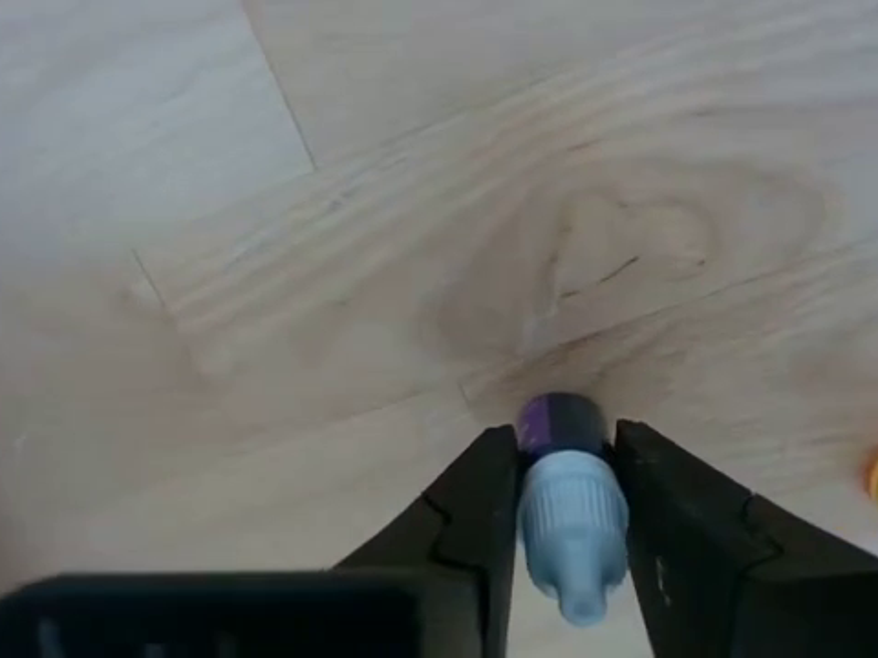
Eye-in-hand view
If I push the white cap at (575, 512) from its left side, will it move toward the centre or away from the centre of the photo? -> away from the centre
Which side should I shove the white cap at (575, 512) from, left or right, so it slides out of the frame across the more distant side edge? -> right
